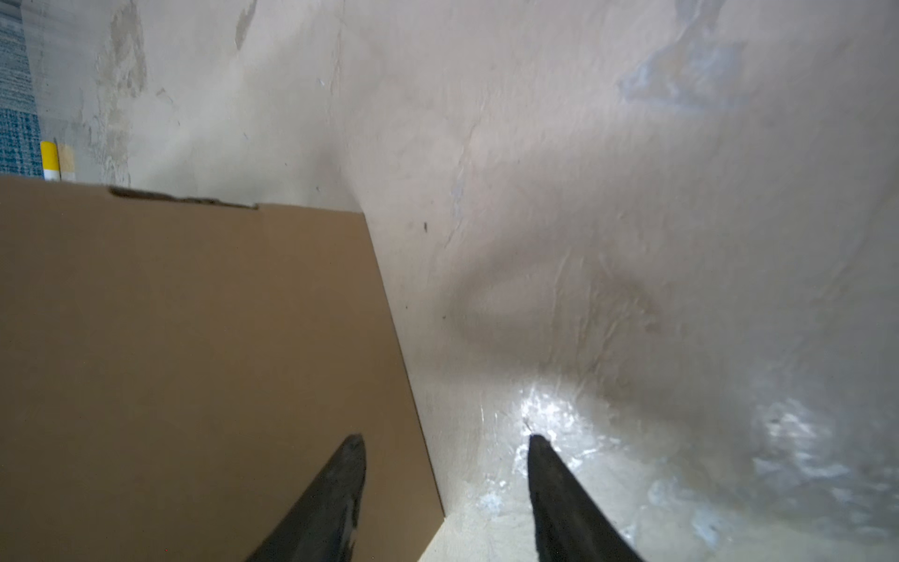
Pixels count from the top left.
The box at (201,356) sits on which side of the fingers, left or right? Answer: Left
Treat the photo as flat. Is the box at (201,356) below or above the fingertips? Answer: Above
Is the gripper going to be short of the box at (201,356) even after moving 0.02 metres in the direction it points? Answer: No
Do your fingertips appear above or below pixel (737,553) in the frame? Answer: Above
